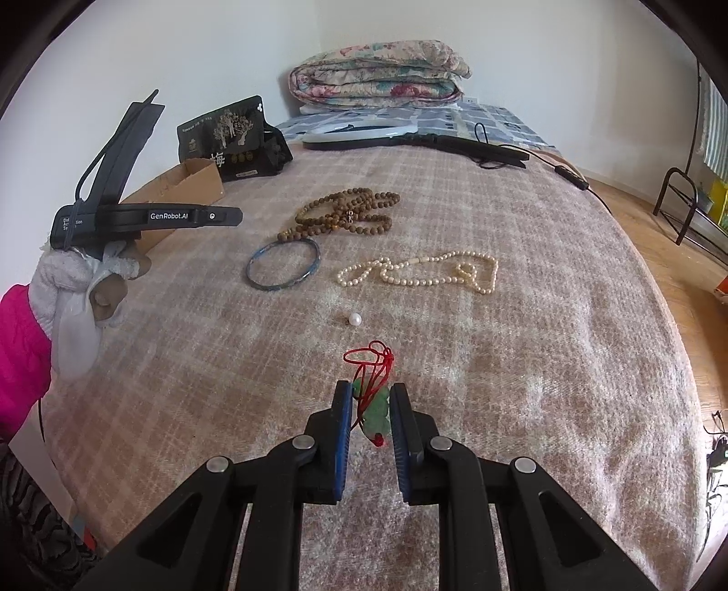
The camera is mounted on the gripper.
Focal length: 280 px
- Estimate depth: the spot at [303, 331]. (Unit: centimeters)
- About 18.8 centimeters
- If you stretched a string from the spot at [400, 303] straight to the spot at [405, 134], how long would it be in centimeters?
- About 43.0 centimeters
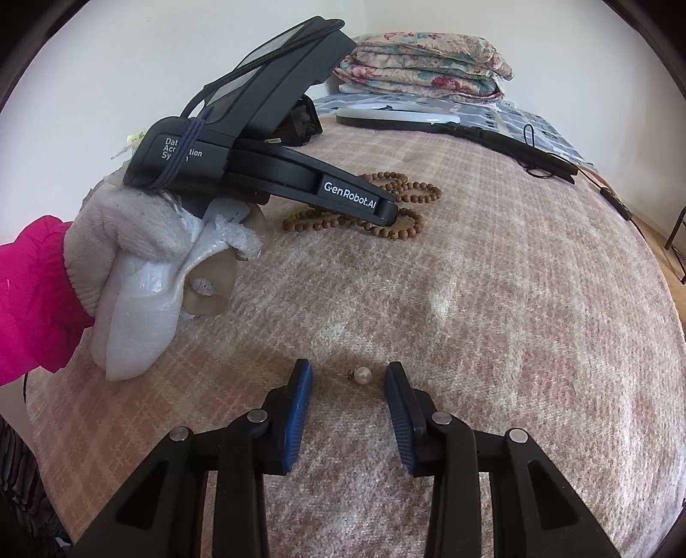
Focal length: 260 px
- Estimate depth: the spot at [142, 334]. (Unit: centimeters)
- About 10.5 centimeters
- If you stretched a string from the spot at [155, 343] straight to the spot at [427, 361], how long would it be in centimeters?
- About 14.2 centimeters
